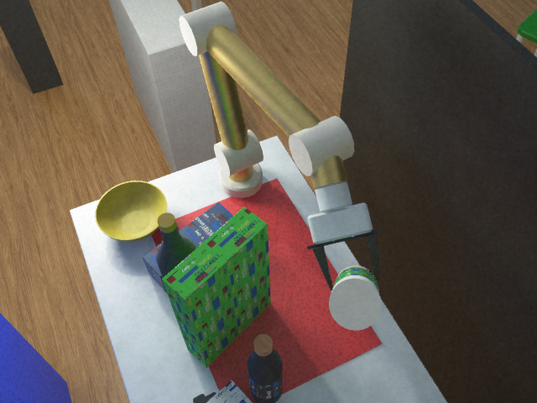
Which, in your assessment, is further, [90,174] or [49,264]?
[90,174]

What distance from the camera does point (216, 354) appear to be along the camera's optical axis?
3.626 feet

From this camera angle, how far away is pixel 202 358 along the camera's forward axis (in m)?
1.071

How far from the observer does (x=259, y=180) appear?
133.1cm

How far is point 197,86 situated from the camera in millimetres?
2054

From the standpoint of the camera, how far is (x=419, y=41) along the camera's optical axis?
106.1 centimetres

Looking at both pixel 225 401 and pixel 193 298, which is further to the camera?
pixel 225 401

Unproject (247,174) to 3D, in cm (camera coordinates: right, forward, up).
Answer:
(-4.9, 130.8, 6.3)

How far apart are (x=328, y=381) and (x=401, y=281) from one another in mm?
535

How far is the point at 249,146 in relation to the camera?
125.2 centimetres

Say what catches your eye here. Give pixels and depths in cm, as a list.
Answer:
- bowl (130,211): 132.1 cm

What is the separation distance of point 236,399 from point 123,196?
540 millimetres

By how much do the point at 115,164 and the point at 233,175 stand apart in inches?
56.06

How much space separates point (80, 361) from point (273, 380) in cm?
132.1

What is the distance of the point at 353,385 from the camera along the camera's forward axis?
108.1 centimetres

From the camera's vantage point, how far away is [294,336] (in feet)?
3.737

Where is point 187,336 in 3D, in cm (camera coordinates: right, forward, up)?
(-14.8, 103.4, -24.6)

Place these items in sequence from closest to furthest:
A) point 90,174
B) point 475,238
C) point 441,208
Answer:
point 475,238
point 441,208
point 90,174
